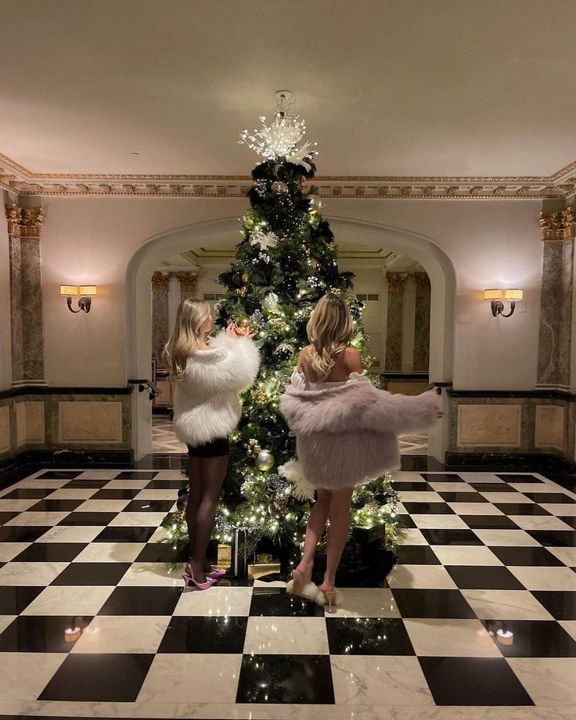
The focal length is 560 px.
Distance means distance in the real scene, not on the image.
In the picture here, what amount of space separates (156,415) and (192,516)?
8464mm

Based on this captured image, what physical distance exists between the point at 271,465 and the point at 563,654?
5.95 ft

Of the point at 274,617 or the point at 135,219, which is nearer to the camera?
the point at 274,617

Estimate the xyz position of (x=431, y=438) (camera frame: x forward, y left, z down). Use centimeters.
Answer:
(719, -185, 101)

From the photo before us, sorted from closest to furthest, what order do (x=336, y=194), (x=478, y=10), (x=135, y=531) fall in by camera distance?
(x=478, y=10) < (x=135, y=531) < (x=336, y=194)

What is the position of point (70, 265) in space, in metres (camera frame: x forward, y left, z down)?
(6.49, 2.54, -1.10)

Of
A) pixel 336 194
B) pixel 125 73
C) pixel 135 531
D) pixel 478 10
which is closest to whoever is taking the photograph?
pixel 478 10

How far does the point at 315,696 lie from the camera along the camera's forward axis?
233 centimetres

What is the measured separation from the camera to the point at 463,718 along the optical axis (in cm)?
219

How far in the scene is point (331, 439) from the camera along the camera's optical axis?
2.90 meters

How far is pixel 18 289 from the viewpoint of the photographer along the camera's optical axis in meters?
6.40

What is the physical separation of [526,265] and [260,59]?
4294 millimetres

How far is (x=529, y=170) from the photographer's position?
18.7 feet

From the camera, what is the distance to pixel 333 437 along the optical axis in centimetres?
290

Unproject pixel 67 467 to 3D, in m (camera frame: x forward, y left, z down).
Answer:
(6.47, 2.56, 1.25)

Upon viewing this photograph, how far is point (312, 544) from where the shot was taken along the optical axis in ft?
10.1

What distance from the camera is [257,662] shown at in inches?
101

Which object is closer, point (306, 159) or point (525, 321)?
point (306, 159)

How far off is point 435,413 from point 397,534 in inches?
56.6

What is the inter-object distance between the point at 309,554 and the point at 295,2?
2901mm

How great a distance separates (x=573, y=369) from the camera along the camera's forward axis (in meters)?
6.22

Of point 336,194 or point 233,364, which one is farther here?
point 336,194

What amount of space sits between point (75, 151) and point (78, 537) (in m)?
3.48
